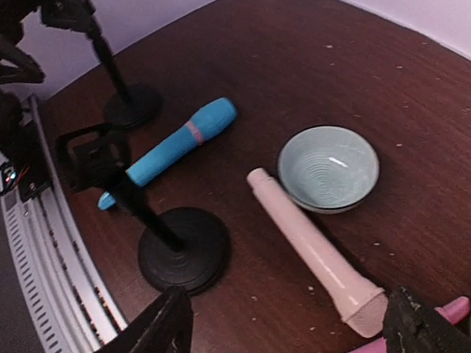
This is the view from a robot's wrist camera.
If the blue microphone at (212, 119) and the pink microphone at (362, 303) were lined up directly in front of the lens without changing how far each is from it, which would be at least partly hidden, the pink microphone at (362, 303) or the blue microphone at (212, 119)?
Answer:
the blue microphone
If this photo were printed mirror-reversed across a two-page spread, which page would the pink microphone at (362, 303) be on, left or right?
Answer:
left
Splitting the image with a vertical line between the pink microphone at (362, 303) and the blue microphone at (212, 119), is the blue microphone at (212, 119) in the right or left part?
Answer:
left
